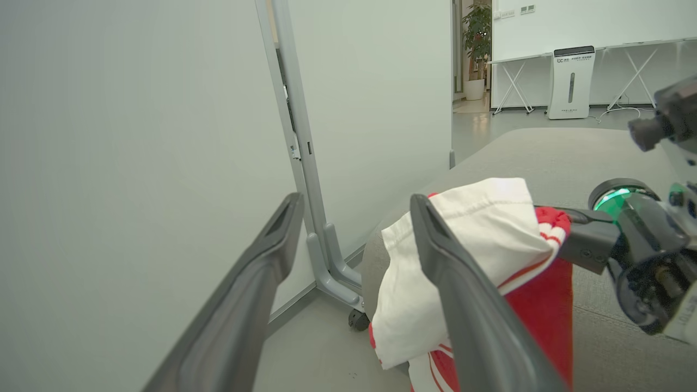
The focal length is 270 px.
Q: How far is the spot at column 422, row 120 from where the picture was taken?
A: 110.1 centimeters.
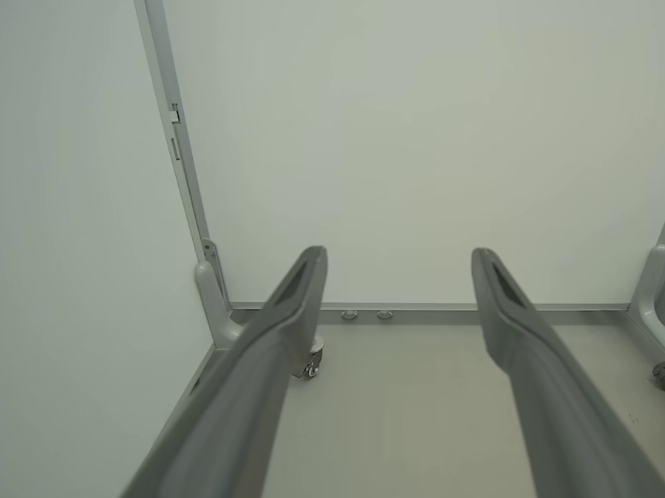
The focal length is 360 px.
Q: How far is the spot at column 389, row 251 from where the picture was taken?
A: 73.7 centimeters.
